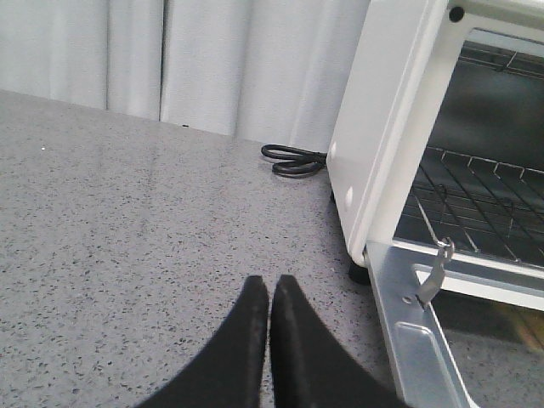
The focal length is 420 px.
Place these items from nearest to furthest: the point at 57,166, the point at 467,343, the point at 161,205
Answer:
the point at 467,343
the point at 161,205
the point at 57,166

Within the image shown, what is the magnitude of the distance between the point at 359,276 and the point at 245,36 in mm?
374

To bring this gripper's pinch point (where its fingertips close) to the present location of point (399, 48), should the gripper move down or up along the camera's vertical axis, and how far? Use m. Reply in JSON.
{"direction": "up", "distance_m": 0.120}

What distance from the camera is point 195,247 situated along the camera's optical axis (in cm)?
31.7

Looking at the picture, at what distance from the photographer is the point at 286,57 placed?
564mm

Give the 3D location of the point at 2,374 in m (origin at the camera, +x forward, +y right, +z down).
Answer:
(0.192, -0.124, 0.086)

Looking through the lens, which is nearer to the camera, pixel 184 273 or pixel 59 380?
pixel 59 380

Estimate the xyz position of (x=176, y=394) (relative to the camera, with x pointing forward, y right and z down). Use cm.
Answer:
(6.2, -1.4, 3.0)

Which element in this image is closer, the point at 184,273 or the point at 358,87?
the point at 184,273

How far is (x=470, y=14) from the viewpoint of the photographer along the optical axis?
22.7 cm

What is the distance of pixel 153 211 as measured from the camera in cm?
35.6

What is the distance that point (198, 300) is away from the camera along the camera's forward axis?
263 millimetres

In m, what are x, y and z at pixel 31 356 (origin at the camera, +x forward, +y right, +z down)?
(0.204, -0.117, 0.082)

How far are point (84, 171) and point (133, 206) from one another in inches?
3.24

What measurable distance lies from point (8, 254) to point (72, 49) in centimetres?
37.5

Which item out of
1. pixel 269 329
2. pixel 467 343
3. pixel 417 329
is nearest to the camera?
pixel 269 329

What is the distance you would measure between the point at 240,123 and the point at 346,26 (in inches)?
7.53

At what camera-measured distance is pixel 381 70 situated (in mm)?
299

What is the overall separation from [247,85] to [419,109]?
36.9cm

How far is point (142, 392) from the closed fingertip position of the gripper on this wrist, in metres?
0.12

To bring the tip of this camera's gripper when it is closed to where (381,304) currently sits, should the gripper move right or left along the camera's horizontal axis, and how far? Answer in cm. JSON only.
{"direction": "right", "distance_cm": 6.0}

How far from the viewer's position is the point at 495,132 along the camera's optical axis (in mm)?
514

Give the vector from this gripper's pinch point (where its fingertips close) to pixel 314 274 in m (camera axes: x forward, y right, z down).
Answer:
(0.197, 0.031, 0.032)

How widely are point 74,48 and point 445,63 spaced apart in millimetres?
491

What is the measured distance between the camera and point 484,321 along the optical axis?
29.7 centimetres

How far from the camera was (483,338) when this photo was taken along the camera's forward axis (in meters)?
0.28
